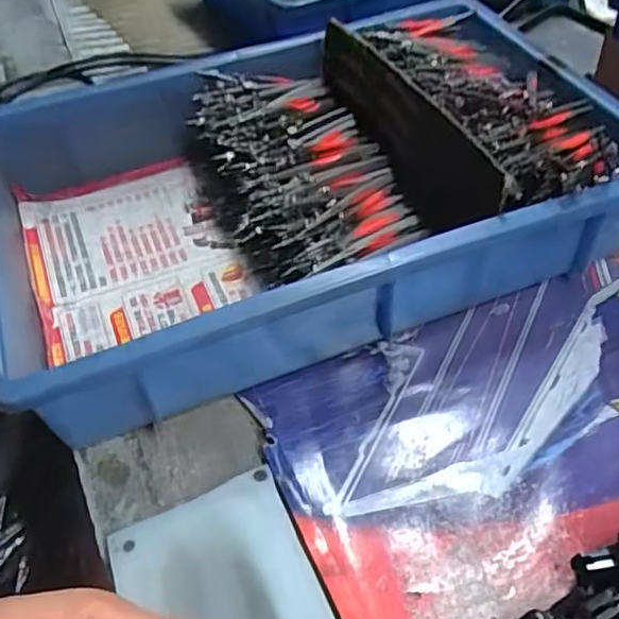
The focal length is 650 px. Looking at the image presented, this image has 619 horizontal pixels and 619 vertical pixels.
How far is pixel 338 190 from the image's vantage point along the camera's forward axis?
44.8cm

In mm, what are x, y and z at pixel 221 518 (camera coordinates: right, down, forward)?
(-47, 112, 340)

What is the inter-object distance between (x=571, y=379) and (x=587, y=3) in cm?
46.1

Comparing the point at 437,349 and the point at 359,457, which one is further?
the point at 437,349

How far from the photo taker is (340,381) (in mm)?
407

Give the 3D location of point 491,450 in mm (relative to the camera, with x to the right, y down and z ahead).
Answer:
(105, 82, 363)

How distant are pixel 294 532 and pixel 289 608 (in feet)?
0.131

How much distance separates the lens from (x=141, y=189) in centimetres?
55.5

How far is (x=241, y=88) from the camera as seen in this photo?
530 mm

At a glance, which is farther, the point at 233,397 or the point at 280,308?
the point at 233,397

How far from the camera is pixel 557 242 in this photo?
413 millimetres

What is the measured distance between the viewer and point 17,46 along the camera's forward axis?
0.826 m

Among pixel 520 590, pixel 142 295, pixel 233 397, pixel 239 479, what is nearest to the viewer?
pixel 520 590

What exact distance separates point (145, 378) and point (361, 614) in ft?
0.533

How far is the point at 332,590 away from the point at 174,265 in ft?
0.892

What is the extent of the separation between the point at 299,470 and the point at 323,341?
0.264 ft

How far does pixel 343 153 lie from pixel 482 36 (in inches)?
7.62

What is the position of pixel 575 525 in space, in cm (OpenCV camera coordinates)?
(14.1, 11.4, 32.7)

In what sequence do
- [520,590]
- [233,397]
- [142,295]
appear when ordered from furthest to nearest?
[142,295], [233,397], [520,590]

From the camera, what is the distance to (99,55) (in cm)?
75.3

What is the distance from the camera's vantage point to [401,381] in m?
0.402

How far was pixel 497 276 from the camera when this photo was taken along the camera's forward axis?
0.422 m

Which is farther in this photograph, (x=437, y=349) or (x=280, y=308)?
(x=437, y=349)
